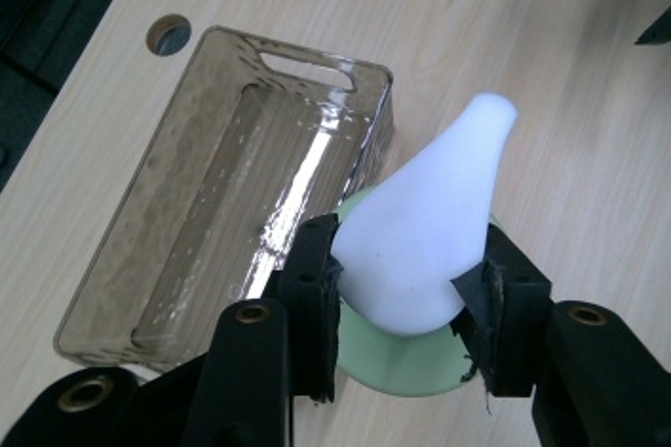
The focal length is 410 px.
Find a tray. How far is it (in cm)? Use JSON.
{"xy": [274, 134], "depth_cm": 37.5}
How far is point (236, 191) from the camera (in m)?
0.37
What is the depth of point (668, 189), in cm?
32.0
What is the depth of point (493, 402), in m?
0.30
